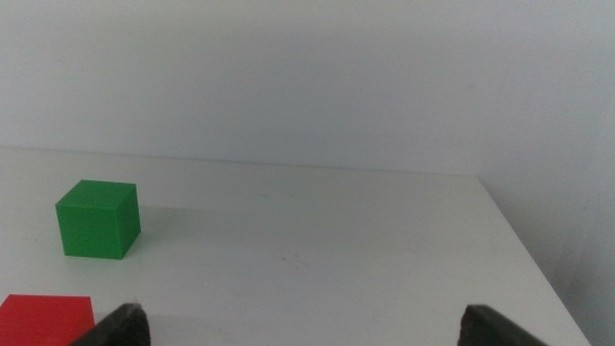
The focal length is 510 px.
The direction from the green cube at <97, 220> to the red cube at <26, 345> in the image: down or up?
down
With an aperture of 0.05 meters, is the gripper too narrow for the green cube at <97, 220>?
yep
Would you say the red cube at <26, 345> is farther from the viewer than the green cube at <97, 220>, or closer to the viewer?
closer
